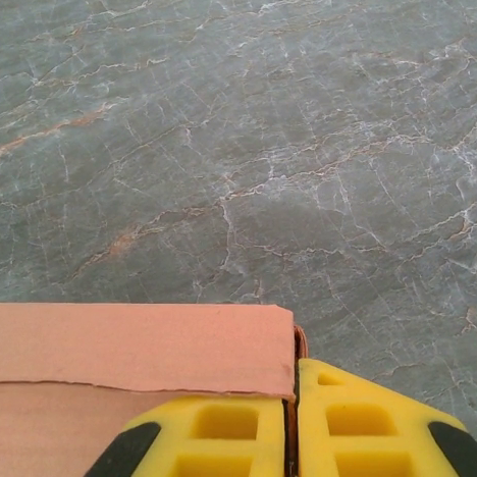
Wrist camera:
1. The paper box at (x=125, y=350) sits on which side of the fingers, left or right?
left
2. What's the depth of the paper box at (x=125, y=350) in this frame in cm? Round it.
9
